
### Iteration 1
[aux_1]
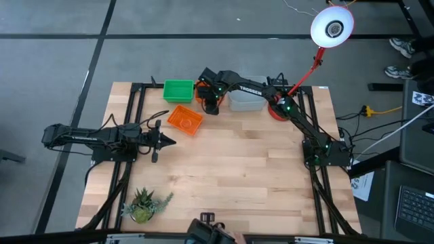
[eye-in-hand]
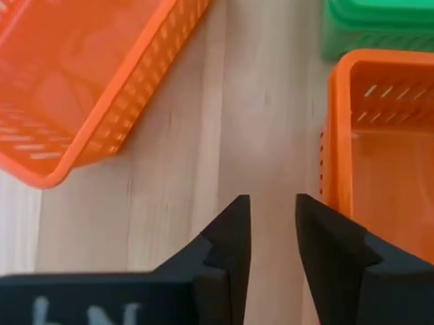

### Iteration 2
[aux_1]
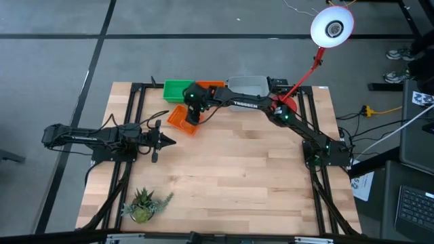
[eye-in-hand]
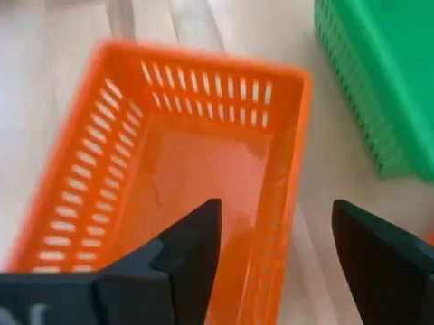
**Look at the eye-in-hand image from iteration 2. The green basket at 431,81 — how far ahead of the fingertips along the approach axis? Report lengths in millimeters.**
128 mm

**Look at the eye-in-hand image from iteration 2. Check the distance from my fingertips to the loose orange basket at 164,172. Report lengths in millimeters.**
111 mm

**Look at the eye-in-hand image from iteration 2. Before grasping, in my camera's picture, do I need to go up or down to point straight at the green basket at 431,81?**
up

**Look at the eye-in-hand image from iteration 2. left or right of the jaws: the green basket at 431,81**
right

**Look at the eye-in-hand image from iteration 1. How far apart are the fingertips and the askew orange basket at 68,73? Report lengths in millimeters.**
139 mm

